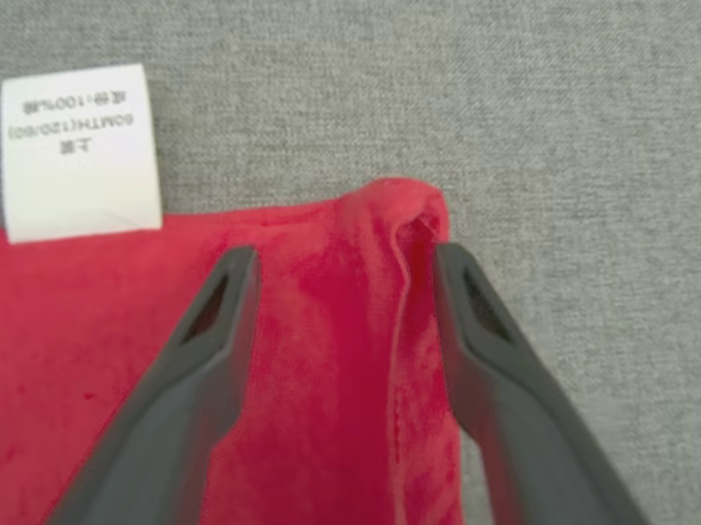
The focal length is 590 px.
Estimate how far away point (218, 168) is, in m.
0.120
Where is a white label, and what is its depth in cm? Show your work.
Location: (79, 152)
Opposite edges: (67, 71), (85, 234)
Apparent size = √((85 - 67)² + (234 - 71)²) = 164 px
Actual size ≈ 3.0 cm
Depth = focal length · actual size / apparent size = 590 · 3.0 / 164 = 10.8 cm
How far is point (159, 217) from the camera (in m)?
0.109
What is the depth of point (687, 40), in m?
0.145
